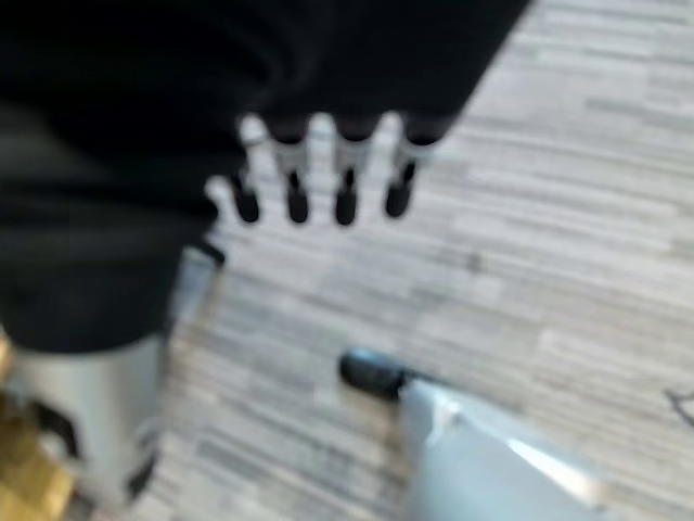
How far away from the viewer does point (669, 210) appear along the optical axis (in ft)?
1.87

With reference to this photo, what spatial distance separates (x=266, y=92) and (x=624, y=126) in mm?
793

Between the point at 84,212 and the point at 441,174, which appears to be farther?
the point at 441,174

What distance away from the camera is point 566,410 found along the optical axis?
52.0 centimetres

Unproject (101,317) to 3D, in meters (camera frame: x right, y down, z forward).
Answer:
(-0.093, 0.017, 0.139)

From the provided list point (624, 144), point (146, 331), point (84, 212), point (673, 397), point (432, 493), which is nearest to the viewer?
point (84, 212)

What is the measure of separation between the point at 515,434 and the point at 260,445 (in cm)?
48.0

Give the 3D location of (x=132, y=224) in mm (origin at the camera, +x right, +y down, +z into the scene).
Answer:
(-67, -18, 116)

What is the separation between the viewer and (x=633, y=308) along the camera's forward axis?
21.31 inches

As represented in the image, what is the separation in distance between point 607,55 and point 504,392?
0.70m

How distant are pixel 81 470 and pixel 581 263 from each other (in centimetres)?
69.4

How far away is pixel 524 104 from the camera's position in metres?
0.69

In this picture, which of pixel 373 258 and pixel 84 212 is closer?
pixel 84 212

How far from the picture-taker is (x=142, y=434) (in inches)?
6.91

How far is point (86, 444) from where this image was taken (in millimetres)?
161

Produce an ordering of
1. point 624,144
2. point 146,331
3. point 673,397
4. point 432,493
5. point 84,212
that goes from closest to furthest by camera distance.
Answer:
point 84,212 < point 146,331 < point 432,493 < point 673,397 < point 624,144

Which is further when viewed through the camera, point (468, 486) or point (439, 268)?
point (439, 268)

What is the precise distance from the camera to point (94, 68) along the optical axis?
0.08 meters

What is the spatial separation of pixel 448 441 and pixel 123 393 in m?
0.20

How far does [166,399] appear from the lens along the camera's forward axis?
0.67 metres

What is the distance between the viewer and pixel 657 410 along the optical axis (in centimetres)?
49.5

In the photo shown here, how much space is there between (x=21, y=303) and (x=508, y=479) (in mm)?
240

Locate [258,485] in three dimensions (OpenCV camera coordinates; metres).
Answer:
(-0.123, 0.355, 0.581)
